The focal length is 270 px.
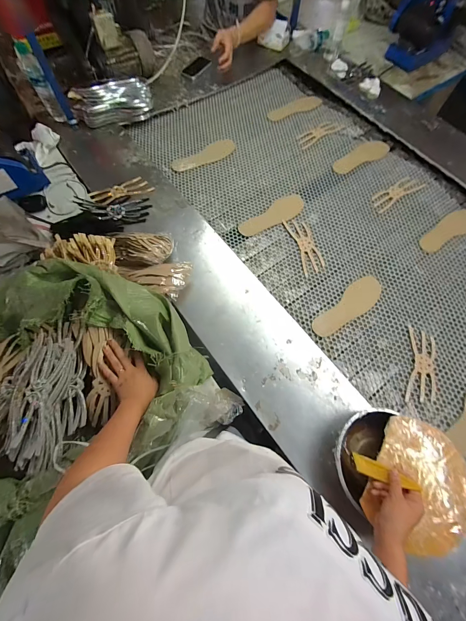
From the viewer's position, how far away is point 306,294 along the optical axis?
2.632 ft

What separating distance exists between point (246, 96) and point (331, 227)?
755 mm

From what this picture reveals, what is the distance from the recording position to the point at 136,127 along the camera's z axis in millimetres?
1054

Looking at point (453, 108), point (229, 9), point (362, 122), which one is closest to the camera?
point (362, 122)

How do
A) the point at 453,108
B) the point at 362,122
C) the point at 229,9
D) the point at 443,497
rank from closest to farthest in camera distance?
the point at 443,497, the point at 362,122, the point at 229,9, the point at 453,108

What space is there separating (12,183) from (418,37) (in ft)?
5.505

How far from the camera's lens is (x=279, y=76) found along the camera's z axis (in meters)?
1.198

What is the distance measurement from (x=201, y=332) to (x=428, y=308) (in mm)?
678

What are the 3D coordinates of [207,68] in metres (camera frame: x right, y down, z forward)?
(-0.117, -1.093, 1.198)

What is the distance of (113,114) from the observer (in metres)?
1.001

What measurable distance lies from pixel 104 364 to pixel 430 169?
1.279 meters

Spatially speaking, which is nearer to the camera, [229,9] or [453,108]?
[229,9]

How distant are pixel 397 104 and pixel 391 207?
577 mm

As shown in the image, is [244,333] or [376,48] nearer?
[244,333]

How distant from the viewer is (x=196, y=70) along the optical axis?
3.920 ft

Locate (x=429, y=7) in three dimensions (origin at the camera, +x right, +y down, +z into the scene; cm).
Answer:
(80.3, -123.9, 108.7)

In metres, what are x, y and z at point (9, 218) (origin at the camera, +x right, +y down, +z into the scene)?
(-0.603, -0.247, 0.718)

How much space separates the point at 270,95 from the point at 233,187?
1.862ft

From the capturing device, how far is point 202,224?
86.2 centimetres

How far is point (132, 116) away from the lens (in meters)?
1.036

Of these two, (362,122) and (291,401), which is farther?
(362,122)

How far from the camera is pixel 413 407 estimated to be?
2.257 ft

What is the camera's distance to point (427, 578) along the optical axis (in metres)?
0.534
